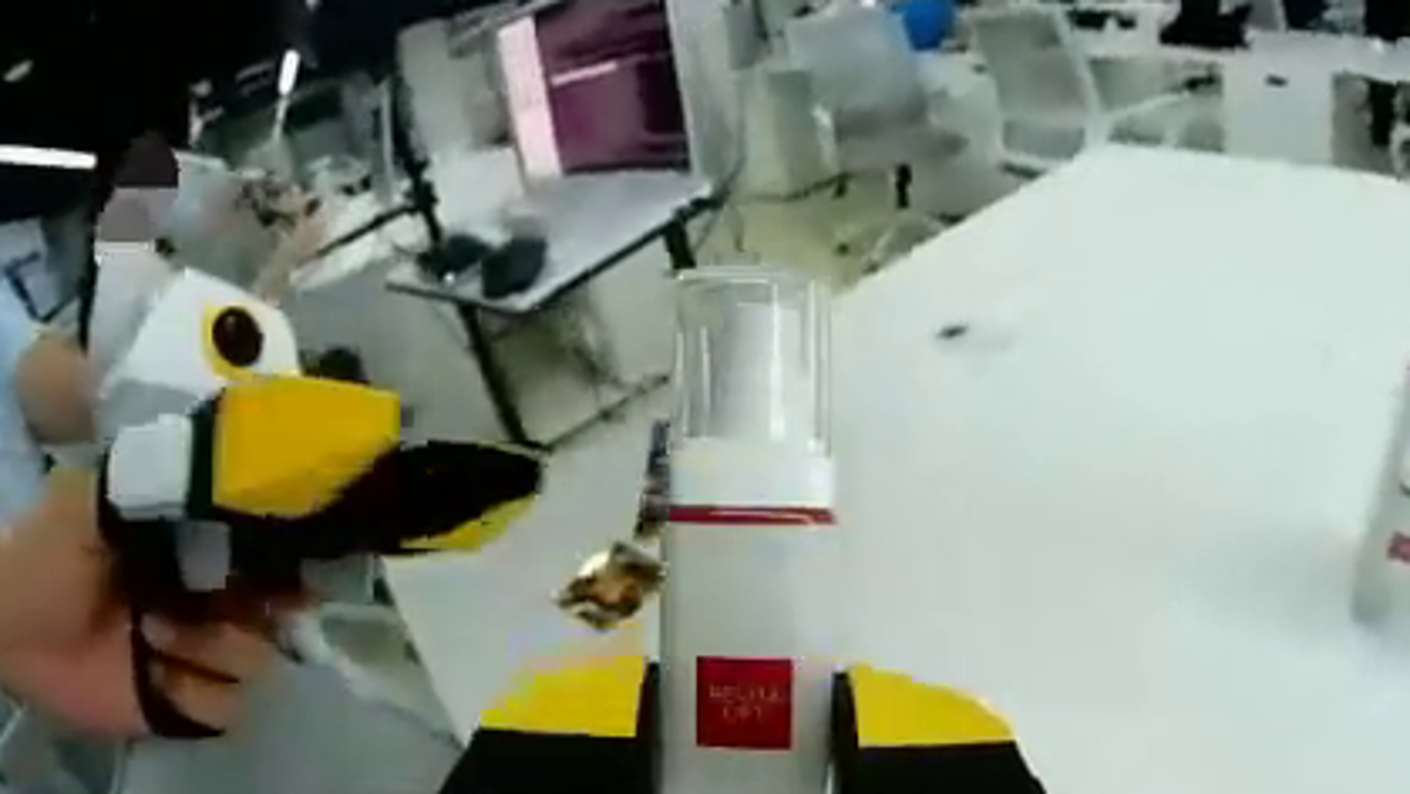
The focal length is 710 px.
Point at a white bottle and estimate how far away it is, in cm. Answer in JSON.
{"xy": [752, 593], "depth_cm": 10.2}
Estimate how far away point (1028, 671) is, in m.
0.291
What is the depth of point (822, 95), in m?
2.655
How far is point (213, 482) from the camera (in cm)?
11.3
